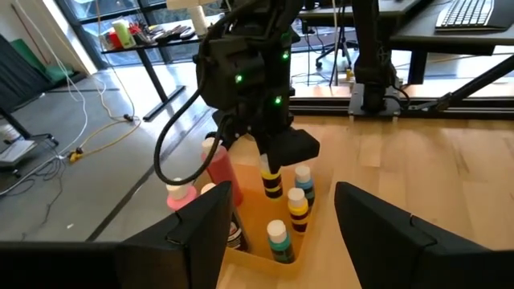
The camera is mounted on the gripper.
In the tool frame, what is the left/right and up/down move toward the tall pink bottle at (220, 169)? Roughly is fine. 0.08 metres to the left, 0.15 metres down
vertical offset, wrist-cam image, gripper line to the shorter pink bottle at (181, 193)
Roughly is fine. 0.15 metres down
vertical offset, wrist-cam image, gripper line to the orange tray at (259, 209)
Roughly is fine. 0.25 metres down
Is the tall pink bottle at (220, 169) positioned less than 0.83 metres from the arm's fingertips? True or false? True
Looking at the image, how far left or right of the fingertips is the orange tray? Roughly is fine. 0.01 metres to the left
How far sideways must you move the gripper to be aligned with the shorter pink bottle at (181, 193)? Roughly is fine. 0.13 metres to the left
